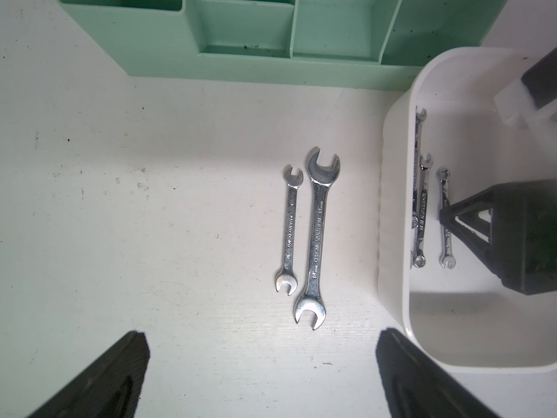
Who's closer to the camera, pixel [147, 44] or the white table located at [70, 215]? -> Pixel [147, 44], I think.
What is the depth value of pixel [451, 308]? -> It's about 27 centimetres away.
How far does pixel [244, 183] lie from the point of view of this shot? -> I'd estimate 25 centimetres.
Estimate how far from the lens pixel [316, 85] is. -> It's about 25 centimetres away.
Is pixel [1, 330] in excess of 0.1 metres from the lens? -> Yes.
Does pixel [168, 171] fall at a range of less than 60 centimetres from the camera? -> Yes.
